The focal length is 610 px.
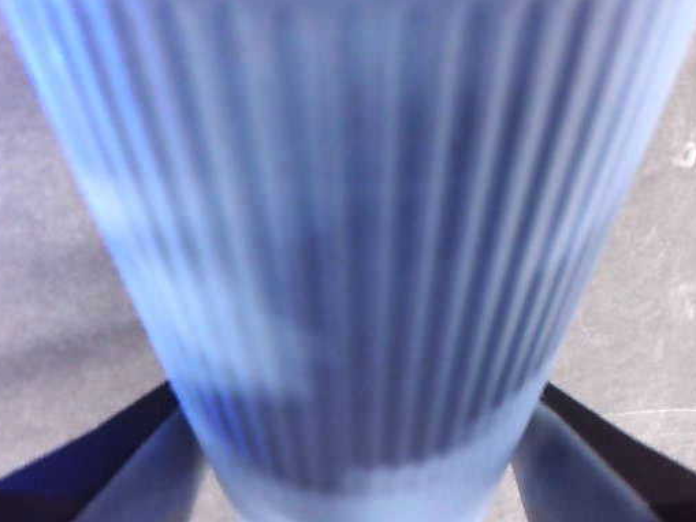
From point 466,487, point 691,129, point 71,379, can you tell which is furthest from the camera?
point 691,129

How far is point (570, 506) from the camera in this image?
0.321 feet

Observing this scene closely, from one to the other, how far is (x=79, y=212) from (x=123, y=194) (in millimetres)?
102

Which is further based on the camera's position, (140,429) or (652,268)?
(652,268)

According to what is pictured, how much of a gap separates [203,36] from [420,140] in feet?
0.063

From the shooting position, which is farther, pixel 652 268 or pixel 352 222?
pixel 652 268

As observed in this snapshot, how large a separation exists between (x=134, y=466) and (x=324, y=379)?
0.039m

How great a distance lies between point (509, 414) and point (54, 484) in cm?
6.1

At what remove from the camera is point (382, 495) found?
0.085 meters

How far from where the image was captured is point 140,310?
0.257 ft

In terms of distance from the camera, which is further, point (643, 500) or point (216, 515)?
point (216, 515)

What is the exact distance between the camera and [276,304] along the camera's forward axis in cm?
6.3

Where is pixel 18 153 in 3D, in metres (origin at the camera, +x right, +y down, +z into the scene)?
(-0.075, -0.024, 0.142)

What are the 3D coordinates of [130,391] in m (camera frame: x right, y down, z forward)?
(-0.062, 0.037, 0.179)

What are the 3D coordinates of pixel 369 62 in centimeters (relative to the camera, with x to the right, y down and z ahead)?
(0.2, -1.6, 4.8)

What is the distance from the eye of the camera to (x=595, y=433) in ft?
0.321

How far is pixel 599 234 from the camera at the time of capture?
0.069 m

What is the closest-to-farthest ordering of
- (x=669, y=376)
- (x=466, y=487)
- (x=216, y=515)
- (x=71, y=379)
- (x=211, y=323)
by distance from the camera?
(x=211, y=323) → (x=466, y=487) → (x=71, y=379) → (x=216, y=515) → (x=669, y=376)

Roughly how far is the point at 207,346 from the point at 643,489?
0.198ft

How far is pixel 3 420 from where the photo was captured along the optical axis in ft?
0.538

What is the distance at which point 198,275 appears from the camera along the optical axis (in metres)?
0.064

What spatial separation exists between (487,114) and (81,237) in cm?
13.1

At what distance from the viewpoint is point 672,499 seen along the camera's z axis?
79 millimetres
